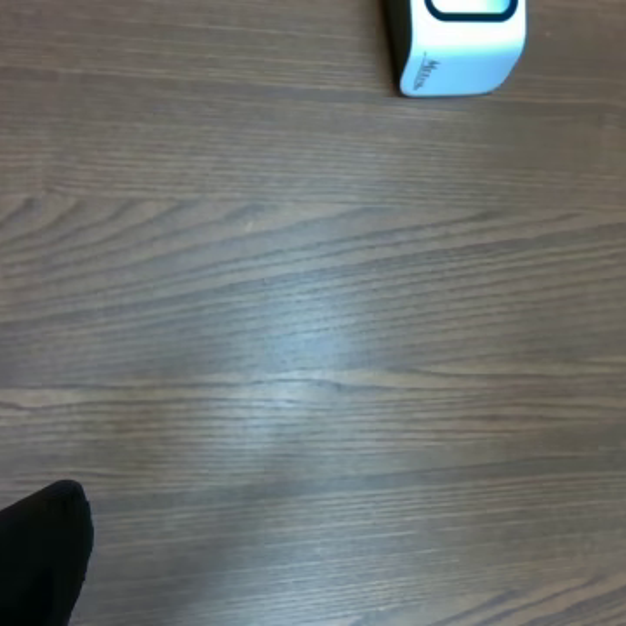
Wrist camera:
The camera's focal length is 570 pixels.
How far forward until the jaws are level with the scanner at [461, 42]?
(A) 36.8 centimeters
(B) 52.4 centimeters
A
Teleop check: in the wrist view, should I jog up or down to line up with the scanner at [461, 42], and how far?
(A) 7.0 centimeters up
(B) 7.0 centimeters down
A
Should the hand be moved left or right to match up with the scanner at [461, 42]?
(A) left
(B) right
B
